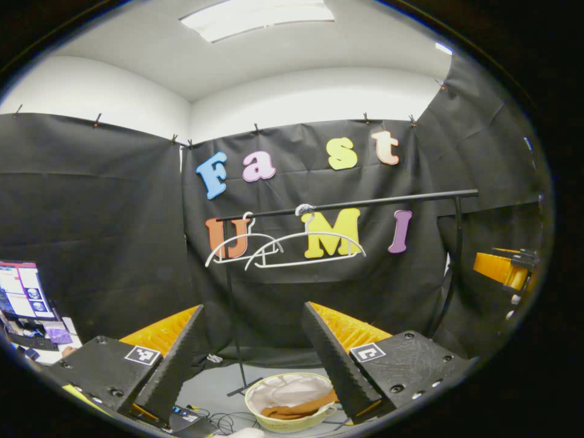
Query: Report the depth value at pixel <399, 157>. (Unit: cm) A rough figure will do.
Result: 101 centimetres.
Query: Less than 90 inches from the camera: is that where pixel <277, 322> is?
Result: Yes.
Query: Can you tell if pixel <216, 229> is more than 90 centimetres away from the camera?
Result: Yes.
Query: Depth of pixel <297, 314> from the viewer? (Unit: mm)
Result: 1052 millimetres.
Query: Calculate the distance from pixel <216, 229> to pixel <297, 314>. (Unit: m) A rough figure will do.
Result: 0.78 metres.
